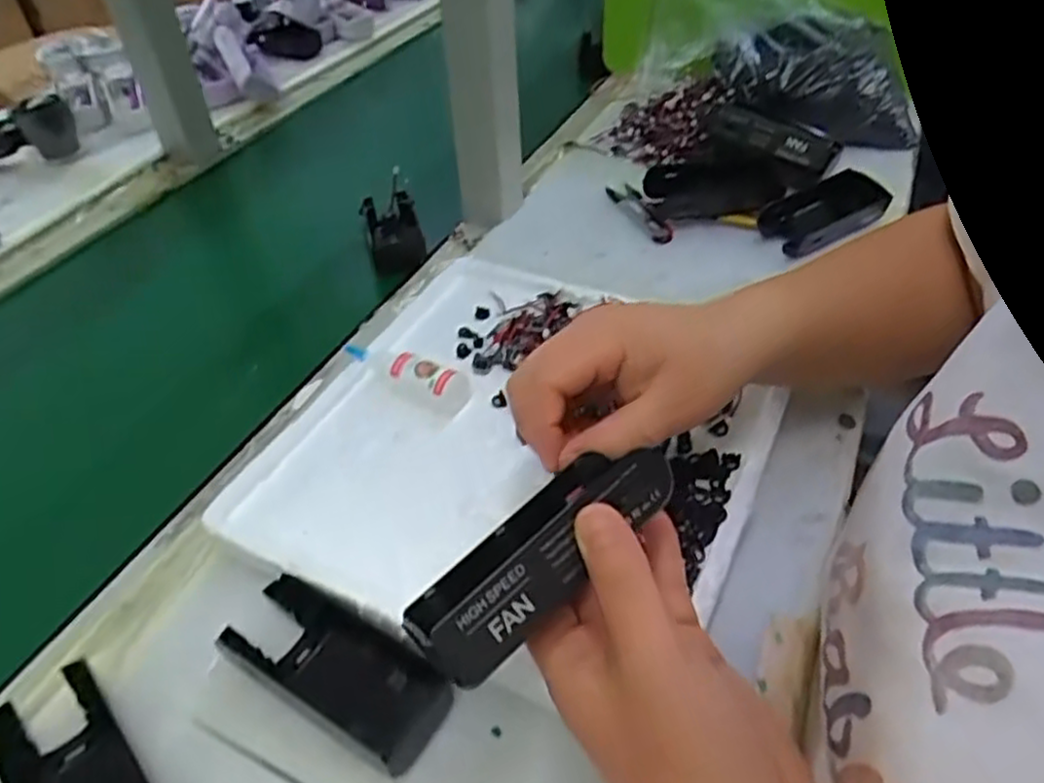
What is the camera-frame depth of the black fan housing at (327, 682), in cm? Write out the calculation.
Opposite edges: (226, 627), (414, 763)
Actual span across the line of sight ≈ 10.5 cm
Span in the image = sqrt((414 - 226)^2 + (763 - 627)^2) = 232 px
Focal length ≈ 750 px
Depth = focal length * actual span / span in the image = 750 * 10.5 / 232 = 33.9 cm
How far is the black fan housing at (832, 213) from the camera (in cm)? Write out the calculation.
Opposite edges: (764, 238), (878, 183)
Actual span across the line of sight ≈ 10.1 cm
Span in the image = sqrt((878 - 764)^2 + (238 - 183)^2) = 127 px
Depth = focal length * actual span / span in the image = 750 * 10.1 / 127 = 59.6 cm
